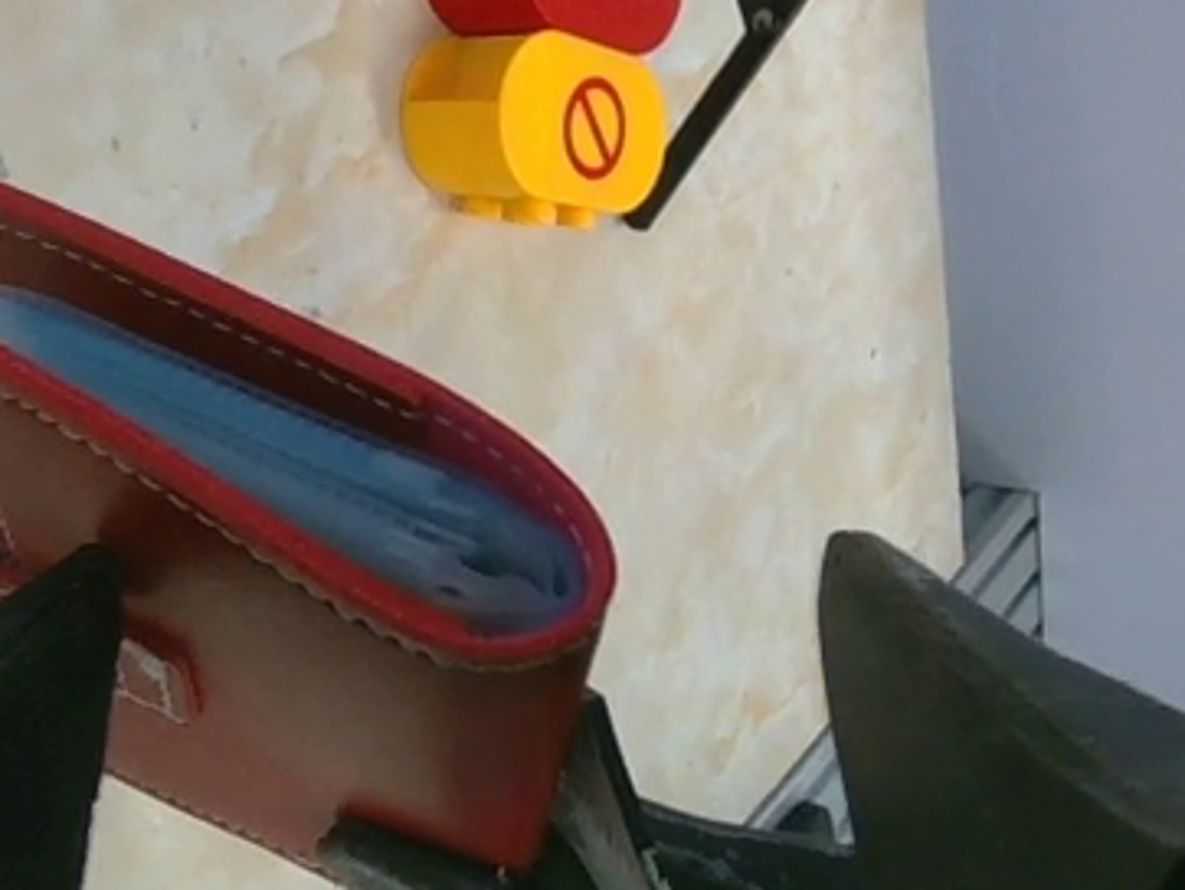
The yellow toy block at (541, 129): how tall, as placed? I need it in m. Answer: 0.032
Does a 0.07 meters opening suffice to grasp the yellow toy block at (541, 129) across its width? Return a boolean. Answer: true
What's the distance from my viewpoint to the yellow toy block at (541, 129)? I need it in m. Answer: 0.322
